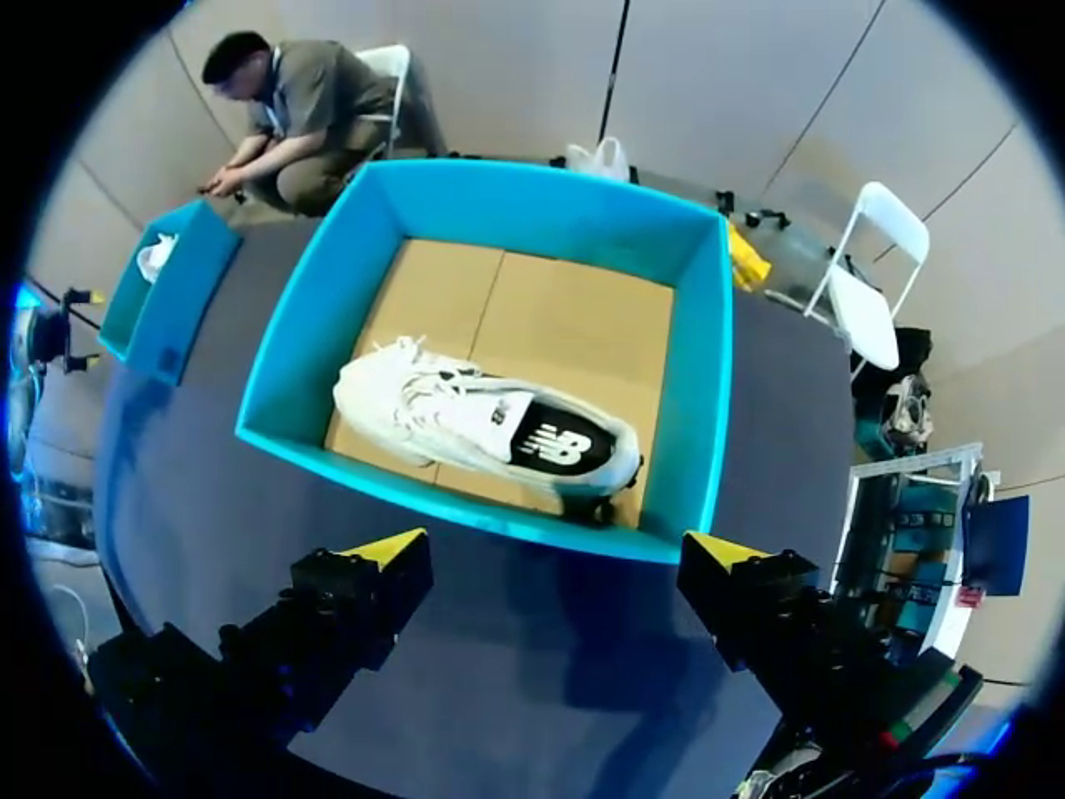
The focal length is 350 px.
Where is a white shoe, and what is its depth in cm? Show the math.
Location: (485, 433)
Endpoints: (471, 469), (506, 378)
Span in pixels = √((506 - 471)² + (469 - 378)²) = 97 px
Real span ≈ 7.2 cm
Depth = focal length × real span / span in pixels = 350 × 7.2 / 97 = 26.0 cm
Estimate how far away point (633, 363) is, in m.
0.37
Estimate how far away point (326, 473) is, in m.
0.20
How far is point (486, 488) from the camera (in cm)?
33.7
